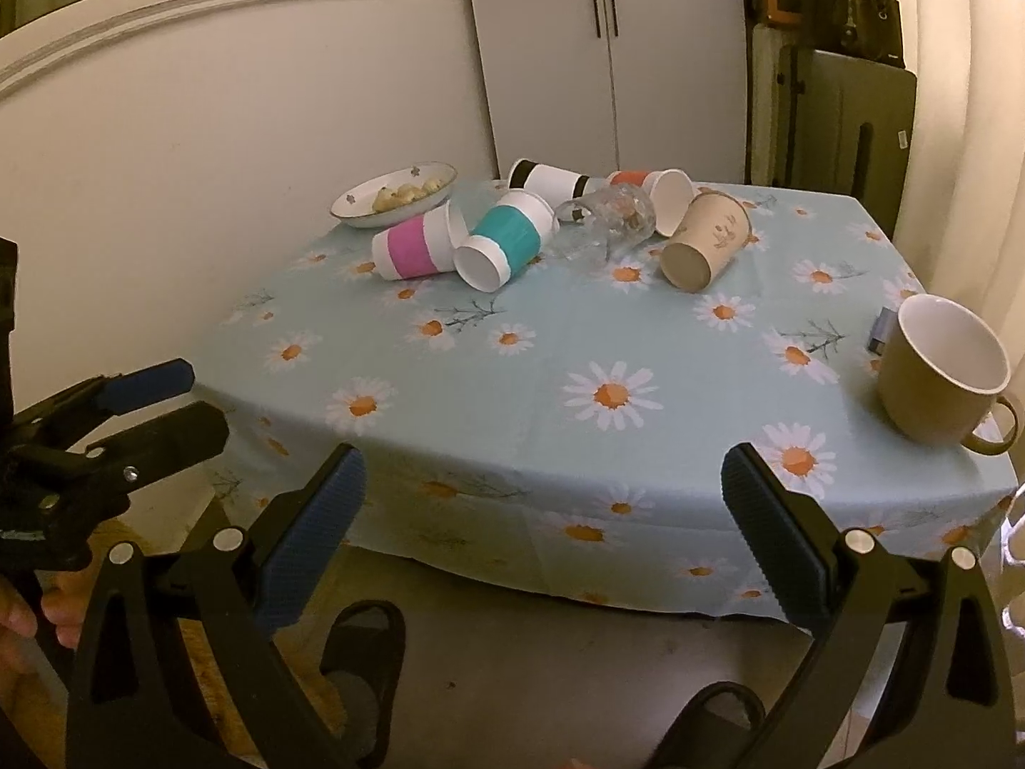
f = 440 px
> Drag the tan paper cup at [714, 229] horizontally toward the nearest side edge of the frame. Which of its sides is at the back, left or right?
left
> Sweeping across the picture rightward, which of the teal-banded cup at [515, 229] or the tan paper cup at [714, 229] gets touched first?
the teal-banded cup
